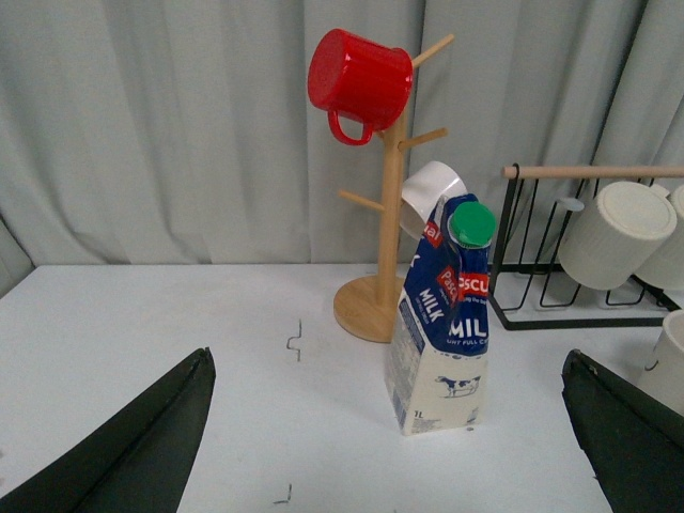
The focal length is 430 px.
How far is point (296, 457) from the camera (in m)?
0.35
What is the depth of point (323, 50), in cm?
36.4
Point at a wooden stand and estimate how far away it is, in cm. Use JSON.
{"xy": [364, 305], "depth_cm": 51.4}
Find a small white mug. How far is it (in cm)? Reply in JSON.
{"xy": [661, 379], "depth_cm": 37.1}
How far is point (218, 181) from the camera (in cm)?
52.3
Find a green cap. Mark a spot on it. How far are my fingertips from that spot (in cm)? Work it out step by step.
Where the fingertips would meet: at (379, 353), depth ≈ 10.2 cm
Green cap: at (471, 223), depth ≈ 27.8 cm
Ahead = object depth - fingertip depth = 27.8 - 10.2 = 17.6 cm
Right of the fingertips ≈ 7.6 cm
Down from the fingertips ≈ -4.7 cm
Straight-line distance = sqrt(ahead^2 + right^2 + down^2) = sqrt(17.6^2 + 7.6^2 + (-4.7)^2) = 19.7 cm
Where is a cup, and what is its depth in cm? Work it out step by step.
Position in the image: (359, 82)
Opposite edges: (339, 140), (372, 42)
Size in the image = sqrt((372 - 339)^2 + (140 - 42)^2) = 103 px
True size ≈ 8.2 cm
Depth = focal length * true size / size in the image = 430 * 8.2 / 103 = 34.2 cm
